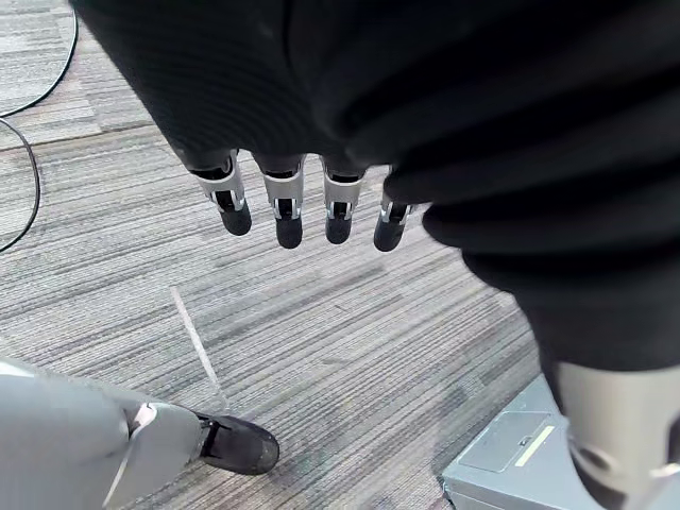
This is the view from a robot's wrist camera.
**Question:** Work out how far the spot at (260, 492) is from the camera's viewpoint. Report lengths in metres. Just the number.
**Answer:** 0.494

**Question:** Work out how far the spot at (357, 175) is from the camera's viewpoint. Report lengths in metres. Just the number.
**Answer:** 0.114

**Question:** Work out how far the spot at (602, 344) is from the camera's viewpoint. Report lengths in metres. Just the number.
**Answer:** 0.065

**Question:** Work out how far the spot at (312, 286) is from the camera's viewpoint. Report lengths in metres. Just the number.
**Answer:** 0.616

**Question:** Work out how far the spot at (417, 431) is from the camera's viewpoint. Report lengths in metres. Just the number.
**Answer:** 0.589

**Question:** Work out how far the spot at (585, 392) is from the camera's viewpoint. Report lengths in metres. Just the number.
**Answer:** 0.079

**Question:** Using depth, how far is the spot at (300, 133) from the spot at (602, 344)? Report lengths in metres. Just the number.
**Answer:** 0.076

